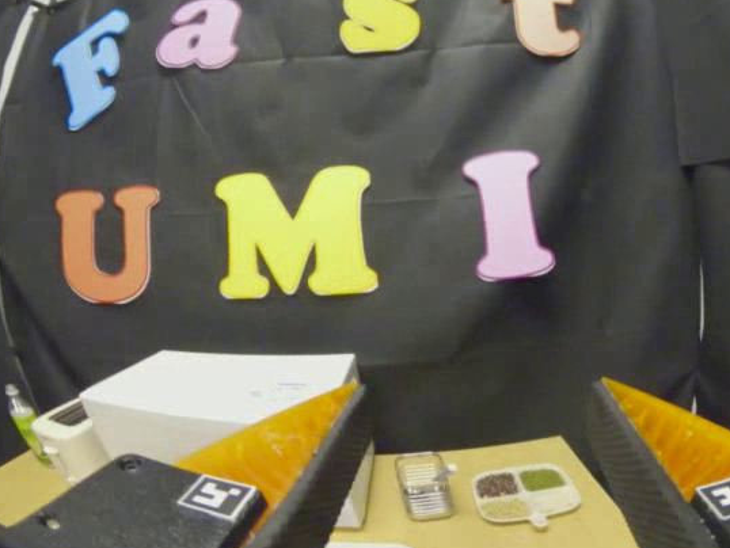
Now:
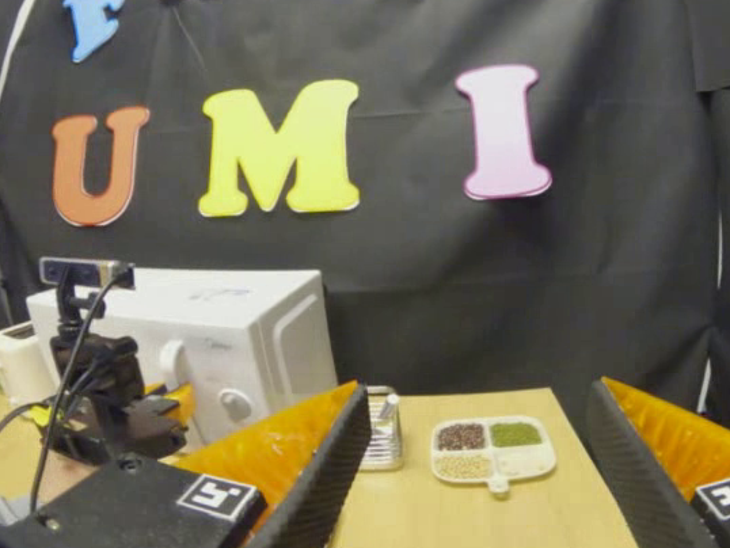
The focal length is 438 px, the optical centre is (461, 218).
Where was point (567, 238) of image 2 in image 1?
[568, 309]
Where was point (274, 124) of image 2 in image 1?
[290, 209]
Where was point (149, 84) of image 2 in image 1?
[155, 161]
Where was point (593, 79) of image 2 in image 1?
[588, 159]
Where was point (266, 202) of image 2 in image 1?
[288, 286]
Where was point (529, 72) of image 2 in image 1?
[531, 158]
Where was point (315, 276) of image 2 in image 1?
[351, 359]
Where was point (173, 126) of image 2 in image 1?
[185, 208]
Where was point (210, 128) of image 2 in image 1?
[225, 212]
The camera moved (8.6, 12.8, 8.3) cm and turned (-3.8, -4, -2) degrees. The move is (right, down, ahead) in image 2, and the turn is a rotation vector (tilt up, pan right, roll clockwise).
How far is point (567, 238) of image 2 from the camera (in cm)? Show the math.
In image 1: (568, 309)
Lens distortion: too large to triangulate
Estimated depth ≈ 86.8 cm
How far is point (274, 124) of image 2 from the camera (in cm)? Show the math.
In image 1: (290, 209)
Lens distortion: too large to triangulate
Estimated depth ≈ 84.2 cm
